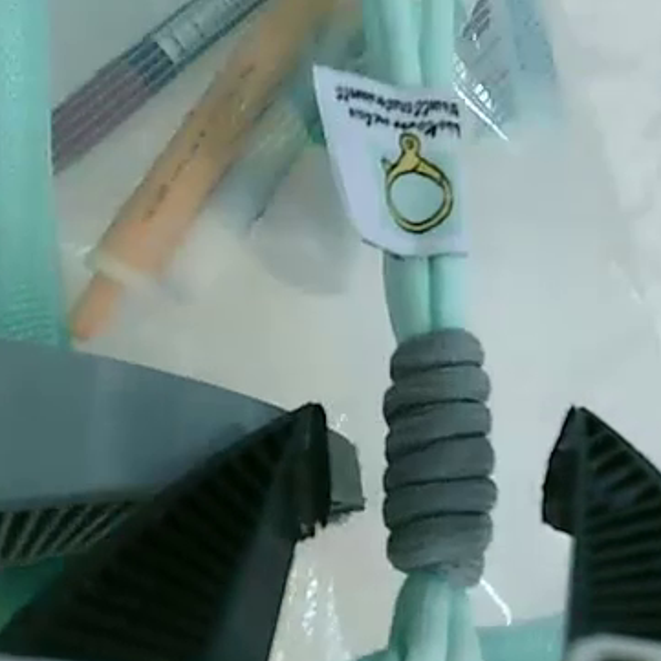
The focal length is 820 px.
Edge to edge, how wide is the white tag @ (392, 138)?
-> 0.022m
